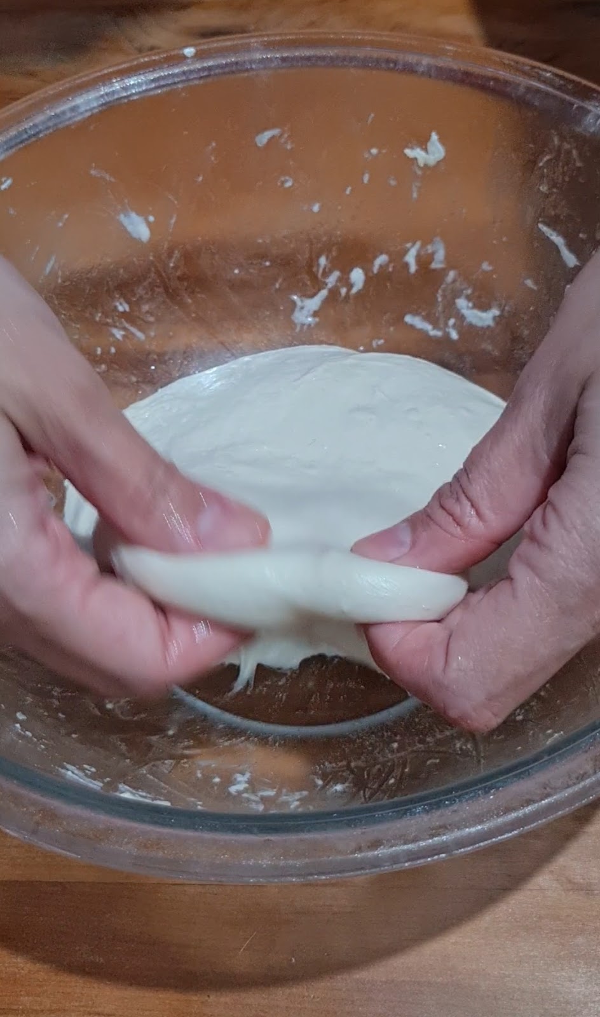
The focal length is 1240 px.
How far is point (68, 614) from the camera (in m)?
0.31
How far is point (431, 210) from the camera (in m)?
0.47
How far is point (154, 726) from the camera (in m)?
0.39
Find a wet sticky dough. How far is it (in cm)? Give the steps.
Pixel: (309, 492)
Edge pixels: (178, 605), (447, 370)
Span in the image = √((447 − 178)² + (605 − 370)²) = 357 px
Physical span ≈ 12.0 cm
Depth = focal length × physical span / span in the image = 1240 × 12.0 / 357 = 41.7 cm
